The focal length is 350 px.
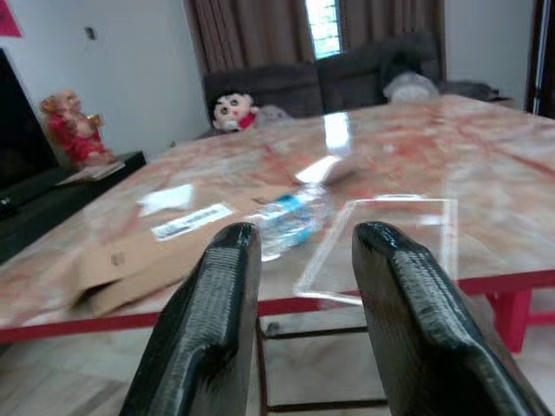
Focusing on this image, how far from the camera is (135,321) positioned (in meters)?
0.331

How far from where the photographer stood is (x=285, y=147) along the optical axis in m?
0.797

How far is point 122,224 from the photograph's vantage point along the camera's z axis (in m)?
0.550

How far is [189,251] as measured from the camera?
394 millimetres

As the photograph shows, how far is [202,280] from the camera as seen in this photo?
0.065 metres

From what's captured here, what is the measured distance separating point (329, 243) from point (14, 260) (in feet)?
1.534

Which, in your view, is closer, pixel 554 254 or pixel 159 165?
pixel 554 254

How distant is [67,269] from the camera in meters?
0.444

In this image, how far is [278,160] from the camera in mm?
706

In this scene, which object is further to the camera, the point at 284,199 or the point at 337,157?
the point at 337,157

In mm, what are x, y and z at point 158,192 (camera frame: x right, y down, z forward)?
(-224, -27, 656)

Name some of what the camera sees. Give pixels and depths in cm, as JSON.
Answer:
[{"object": "crushed bottle", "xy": [290, 219], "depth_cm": 36.4}]

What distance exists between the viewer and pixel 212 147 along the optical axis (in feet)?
3.156

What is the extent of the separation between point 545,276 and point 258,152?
2.019 feet

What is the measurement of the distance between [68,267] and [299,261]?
309mm

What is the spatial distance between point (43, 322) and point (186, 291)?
36.6cm

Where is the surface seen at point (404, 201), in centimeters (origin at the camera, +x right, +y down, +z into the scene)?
(14.7, -0.7, 40.8)

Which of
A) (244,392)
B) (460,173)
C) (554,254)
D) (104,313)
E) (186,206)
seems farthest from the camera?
(186,206)
